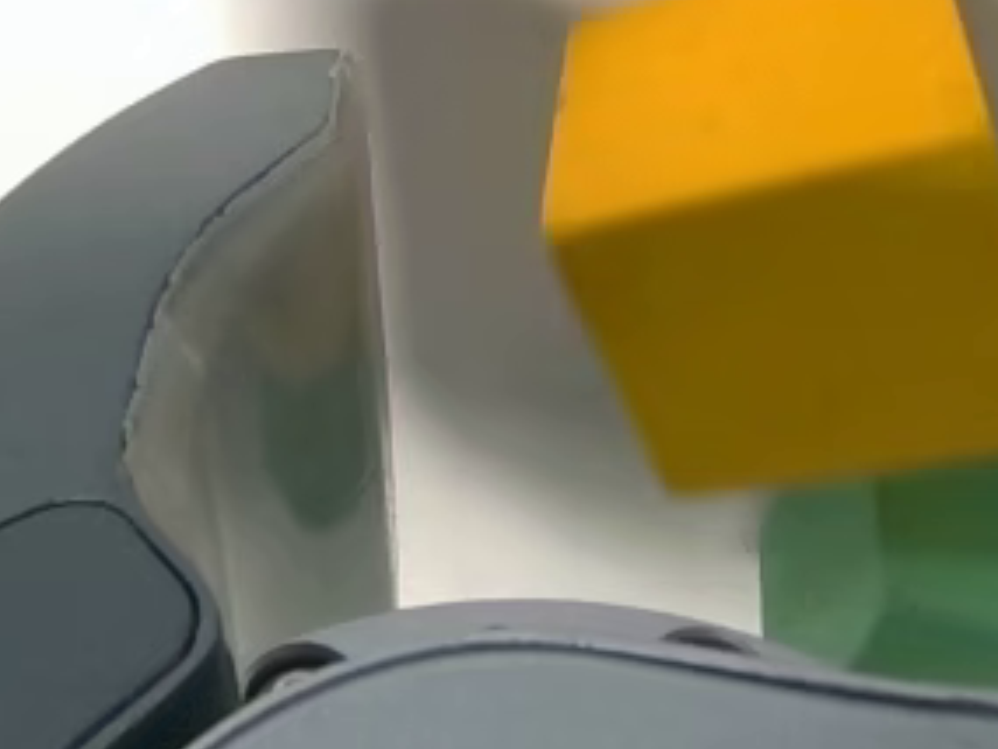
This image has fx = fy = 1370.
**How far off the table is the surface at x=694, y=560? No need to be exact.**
0in.

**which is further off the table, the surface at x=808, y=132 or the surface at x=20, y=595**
The surface at x=20, y=595.

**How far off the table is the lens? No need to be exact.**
5in.

